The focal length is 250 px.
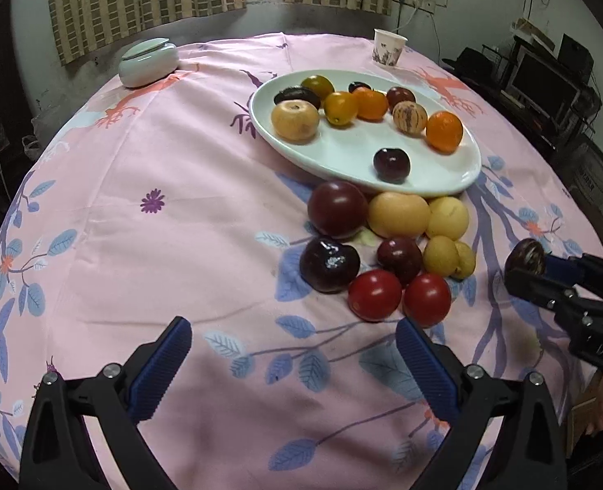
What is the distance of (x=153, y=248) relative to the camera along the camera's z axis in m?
0.168

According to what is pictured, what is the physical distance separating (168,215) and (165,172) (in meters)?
0.059

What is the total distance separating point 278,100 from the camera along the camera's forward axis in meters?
0.232

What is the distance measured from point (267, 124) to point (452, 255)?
0.194m

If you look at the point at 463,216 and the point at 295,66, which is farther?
the point at 295,66

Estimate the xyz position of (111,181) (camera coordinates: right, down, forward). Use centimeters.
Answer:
(-20.0, -6.8, 20.6)

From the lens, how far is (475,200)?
217 millimetres

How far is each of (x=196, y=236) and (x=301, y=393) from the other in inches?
5.09

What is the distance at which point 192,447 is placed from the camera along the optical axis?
95 millimetres

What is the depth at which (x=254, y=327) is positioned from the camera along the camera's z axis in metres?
0.142

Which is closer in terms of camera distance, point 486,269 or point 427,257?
point 427,257

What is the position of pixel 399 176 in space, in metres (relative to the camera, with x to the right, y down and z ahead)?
(0.083, -0.058, 0.197)

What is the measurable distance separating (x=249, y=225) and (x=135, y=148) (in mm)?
194

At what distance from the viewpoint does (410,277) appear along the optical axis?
14.8cm

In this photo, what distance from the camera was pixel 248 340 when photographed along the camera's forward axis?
13.8cm

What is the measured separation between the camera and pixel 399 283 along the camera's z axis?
14.1cm

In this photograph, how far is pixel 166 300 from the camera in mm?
147

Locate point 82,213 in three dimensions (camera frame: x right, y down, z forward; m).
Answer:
(-0.219, -0.032, 0.182)

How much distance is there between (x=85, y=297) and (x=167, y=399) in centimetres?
10.5

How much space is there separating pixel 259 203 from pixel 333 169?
2.51 inches

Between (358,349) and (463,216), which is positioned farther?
(463,216)

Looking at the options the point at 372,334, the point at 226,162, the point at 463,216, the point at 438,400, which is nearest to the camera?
the point at 438,400

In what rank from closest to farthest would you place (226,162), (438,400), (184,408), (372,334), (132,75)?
1. (438,400)
2. (184,408)
3. (372,334)
4. (226,162)
5. (132,75)
